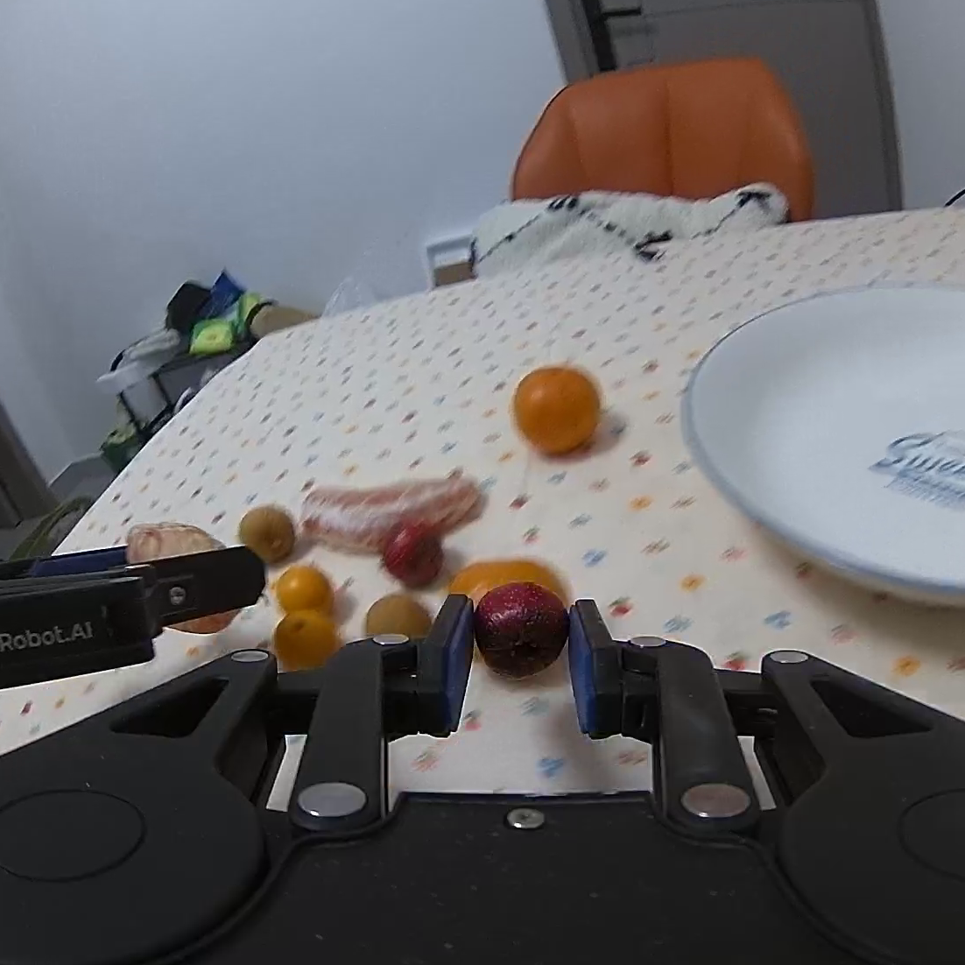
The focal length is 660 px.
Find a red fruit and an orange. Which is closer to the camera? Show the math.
Red fruit: pixel (413, 556), depth ≈ 23.9 cm
Orange: pixel (558, 409), depth ≈ 28.6 cm
Depths: 23.9 < 28.6
Answer: red fruit
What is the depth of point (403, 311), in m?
0.566
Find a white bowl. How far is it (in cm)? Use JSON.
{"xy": [858, 403], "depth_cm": 26.0}
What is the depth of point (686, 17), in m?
1.356
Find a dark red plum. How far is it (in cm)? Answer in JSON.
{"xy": [521, 630], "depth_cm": 12.8}
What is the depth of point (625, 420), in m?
0.312
